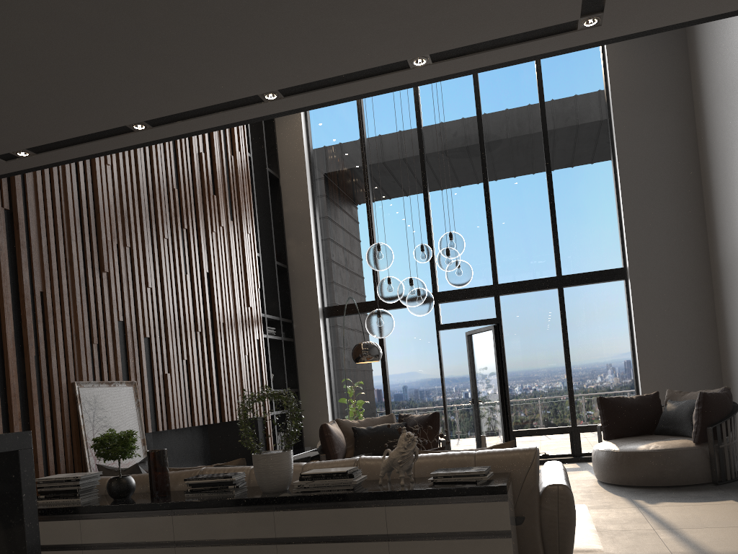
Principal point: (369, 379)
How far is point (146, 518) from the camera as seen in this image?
3.34 metres

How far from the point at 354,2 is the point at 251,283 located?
557 cm

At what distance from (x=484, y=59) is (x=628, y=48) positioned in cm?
663

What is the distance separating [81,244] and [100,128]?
187 centimetres

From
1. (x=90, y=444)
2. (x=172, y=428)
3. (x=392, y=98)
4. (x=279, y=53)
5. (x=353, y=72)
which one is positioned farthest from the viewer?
(x=392, y=98)

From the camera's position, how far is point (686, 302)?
8.01 metres

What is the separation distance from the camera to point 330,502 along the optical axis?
3.07 m

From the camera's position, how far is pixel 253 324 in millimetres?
7687

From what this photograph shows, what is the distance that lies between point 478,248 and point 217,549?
22.2 ft

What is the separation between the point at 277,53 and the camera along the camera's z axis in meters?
2.69

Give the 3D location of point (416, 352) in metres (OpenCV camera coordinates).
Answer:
(0.69, -0.40, 9.21)

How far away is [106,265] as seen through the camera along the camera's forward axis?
5.10 m

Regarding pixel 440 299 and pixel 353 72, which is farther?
pixel 440 299

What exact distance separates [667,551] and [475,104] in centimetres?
707

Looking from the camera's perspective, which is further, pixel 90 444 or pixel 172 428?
pixel 172 428

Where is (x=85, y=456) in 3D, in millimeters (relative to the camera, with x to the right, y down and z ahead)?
(-2071, 558, 4607)

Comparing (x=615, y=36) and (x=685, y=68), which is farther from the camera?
(x=685, y=68)

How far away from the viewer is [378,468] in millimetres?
3437

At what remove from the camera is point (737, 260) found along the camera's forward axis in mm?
6891

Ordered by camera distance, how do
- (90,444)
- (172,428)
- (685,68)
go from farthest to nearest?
(685,68), (172,428), (90,444)

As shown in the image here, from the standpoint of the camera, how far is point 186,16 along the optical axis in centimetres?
238

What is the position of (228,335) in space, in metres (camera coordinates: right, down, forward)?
(-1.57, -0.49, 7.02)

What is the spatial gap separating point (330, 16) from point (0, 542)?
2185 mm
